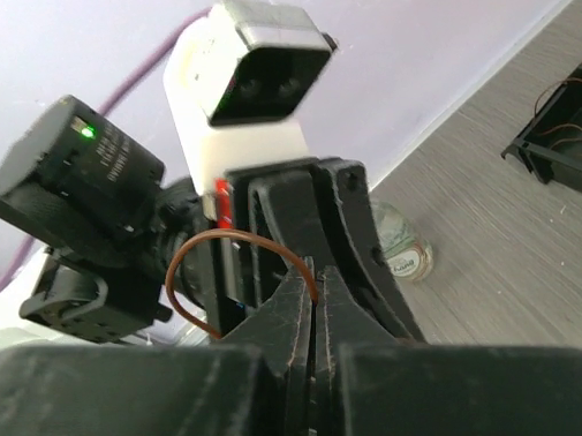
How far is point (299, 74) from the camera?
16.8cm

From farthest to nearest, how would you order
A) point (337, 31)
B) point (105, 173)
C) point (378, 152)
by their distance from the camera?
point (378, 152) → point (337, 31) → point (105, 173)

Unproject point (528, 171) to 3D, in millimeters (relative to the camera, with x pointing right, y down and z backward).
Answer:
(296, -58, -541)

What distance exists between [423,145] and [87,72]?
0.47 meters

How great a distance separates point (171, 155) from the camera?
2.122 feet

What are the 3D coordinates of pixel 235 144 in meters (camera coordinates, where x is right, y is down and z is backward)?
(-0.021, -0.028, -0.177)

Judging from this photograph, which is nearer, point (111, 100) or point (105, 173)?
point (105, 173)

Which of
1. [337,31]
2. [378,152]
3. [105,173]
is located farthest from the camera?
[378,152]

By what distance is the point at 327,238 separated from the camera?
0.18 metres

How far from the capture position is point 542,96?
578mm

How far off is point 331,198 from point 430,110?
627 mm

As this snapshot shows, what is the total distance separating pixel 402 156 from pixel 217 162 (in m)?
0.58

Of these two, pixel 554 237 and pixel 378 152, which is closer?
pixel 554 237

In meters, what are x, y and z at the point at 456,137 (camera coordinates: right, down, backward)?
(0.243, -0.117, -0.644)

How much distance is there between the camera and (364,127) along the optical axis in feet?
2.36

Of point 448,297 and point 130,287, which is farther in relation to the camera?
point 448,297

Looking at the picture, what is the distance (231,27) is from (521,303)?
1.460ft

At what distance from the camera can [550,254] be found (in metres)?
0.47

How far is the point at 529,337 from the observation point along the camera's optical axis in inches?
17.63

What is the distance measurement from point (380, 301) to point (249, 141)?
0.08 metres

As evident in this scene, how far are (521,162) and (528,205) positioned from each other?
54 mm

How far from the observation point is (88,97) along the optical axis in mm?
575

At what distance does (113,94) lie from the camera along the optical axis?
57.7 cm
